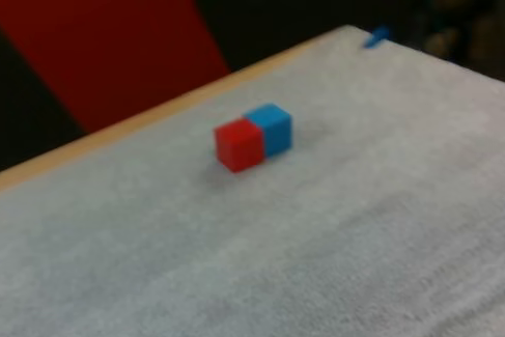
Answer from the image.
What's the camera's distance to the red cube seen at (240, 138)? Answer: 26 inches
open gripper how much for the red cube seen at (240, 138)? Answer: 2 inches
How much distance separates the camera from the blue cube seen at (272, 118)? Answer: 27 inches
How far is it from the red cube seen at (240, 138) over to the blue cube seen at (272, 118)? Answer: 2 inches
